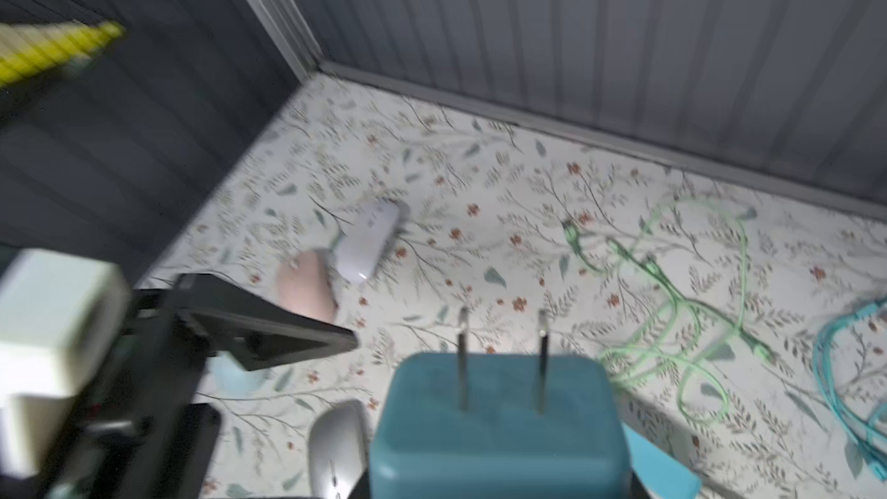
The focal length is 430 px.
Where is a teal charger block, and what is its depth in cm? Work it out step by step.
Location: (499, 487)
Edges: (370, 489), (628, 489)
Apparent span = 628 - 370 = 258 px
True span ~ 4.1 cm
Depth = focal length * true span / apparent span = 430 * 4.1 / 258 = 6.8 cm
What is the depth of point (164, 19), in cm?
58.9
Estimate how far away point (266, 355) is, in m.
0.225
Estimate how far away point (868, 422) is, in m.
0.403
